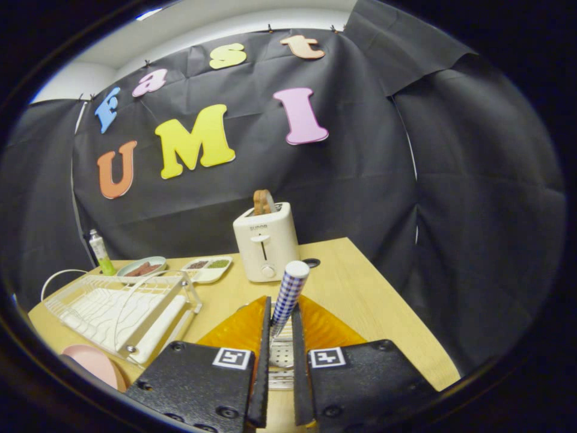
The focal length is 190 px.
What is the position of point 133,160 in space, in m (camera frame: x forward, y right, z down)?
(0.638, -0.714, -0.307)

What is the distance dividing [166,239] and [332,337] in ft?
2.701

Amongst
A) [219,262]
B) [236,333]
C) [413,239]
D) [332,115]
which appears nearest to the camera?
[236,333]

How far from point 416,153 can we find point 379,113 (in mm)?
244

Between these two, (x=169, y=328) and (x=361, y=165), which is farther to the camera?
(x=361, y=165)

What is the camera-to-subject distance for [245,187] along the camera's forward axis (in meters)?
0.689

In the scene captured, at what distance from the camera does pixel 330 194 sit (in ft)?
2.314

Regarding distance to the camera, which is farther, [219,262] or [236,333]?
[219,262]

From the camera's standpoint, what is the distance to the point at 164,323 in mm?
249

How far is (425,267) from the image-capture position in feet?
2.139

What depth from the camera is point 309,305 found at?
0.124 meters

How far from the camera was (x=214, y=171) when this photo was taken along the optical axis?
67.5 cm

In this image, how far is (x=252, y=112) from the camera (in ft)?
2.116

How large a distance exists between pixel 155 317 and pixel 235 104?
82.1 centimetres

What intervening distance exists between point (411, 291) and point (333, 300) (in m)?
0.738

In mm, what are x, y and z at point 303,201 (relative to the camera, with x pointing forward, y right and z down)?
(707, 54, -62)

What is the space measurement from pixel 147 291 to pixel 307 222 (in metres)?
0.601

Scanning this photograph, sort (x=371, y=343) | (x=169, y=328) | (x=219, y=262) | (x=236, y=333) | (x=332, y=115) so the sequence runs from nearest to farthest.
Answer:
1. (x=371, y=343)
2. (x=236, y=333)
3. (x=169, y=328)
4. (x=219, y=262)
5. (x=332, y=115)

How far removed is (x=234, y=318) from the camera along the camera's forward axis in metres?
0.105

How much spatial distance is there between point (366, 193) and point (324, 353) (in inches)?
28.52

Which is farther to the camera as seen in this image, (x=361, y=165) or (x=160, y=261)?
(x=361, y=165)

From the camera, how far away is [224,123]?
64.7 cm

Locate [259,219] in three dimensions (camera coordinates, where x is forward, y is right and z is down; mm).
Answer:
(386, -58, 8)
